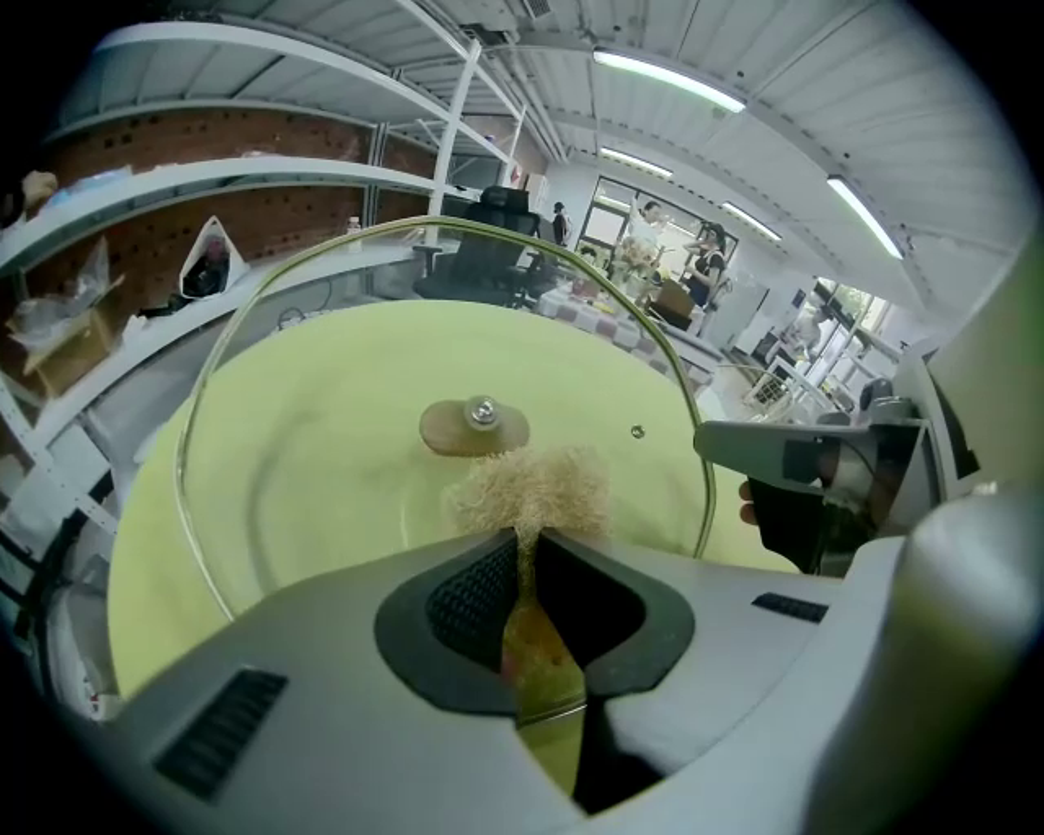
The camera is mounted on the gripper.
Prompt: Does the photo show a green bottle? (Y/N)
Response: N.

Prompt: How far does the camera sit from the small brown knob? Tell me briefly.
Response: Roughly 13.9 centimeters from the viewpoint.

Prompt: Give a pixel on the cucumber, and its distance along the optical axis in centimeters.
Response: I don't see a cucumber.

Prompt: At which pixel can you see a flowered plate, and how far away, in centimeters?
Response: I don't see any flowered plate in this image.

